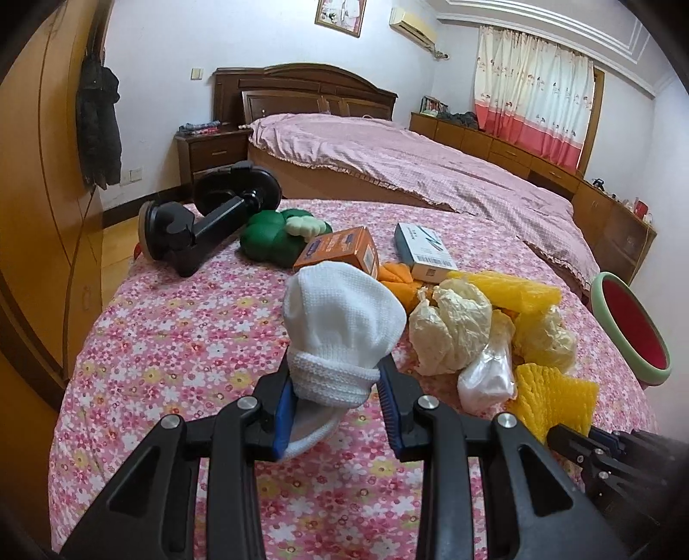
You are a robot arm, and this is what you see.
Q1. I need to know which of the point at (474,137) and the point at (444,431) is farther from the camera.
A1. the point at (474,137)

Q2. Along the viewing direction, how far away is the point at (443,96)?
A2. 2.78 m

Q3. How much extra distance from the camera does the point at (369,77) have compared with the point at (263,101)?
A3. 0.62 m

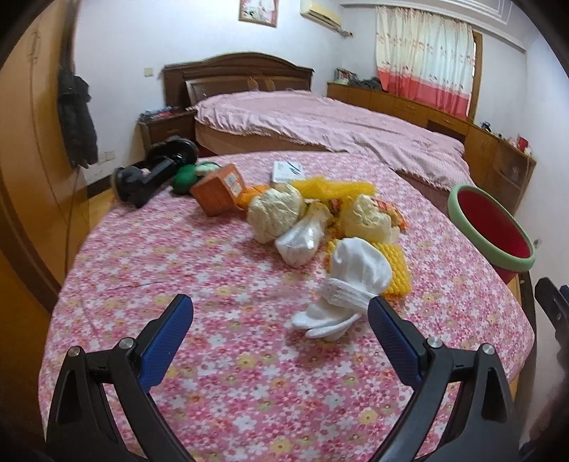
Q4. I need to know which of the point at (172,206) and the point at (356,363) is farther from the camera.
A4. the point at (172,206)

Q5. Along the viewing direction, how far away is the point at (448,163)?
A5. 0.69 m

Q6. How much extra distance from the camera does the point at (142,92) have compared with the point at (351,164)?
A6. 0.85 m

